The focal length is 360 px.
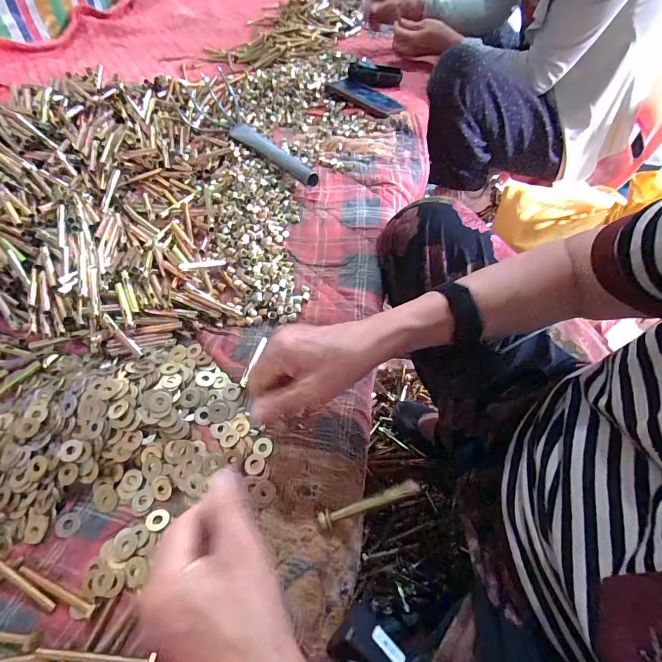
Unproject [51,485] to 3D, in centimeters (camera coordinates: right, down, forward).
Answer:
(-25.7, 14.3, 33.5)

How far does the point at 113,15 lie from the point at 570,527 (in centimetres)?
150.4

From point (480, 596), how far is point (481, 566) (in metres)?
0.028

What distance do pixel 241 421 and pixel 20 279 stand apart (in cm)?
34.5

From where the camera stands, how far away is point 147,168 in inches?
23.98

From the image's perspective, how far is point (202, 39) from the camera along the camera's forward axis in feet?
3.160

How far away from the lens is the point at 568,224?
0.667 meters

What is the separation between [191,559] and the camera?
0.703ft

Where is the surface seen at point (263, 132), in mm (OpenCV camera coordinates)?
(-122, -360, 659)

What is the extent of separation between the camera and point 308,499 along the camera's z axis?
328 millimetres

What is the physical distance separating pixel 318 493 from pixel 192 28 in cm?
126.5

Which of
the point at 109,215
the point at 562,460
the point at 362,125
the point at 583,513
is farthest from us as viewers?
the point at 362,125

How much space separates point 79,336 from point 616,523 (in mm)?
531

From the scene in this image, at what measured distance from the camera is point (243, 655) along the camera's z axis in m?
0.183

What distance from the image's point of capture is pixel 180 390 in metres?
0.374

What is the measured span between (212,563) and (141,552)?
143 mm

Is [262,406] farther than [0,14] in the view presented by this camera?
No

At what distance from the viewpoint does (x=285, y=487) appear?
13.22 inches

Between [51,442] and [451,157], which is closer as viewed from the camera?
[51,442]

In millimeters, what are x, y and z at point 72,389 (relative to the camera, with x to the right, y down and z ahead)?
(-260, 58, 366)

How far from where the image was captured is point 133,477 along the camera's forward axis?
345 millimetres

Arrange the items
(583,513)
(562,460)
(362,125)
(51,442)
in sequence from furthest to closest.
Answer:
(362,125) → (51,442) → (562,460) → (583,513)

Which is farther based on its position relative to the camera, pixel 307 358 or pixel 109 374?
pixel 109 374
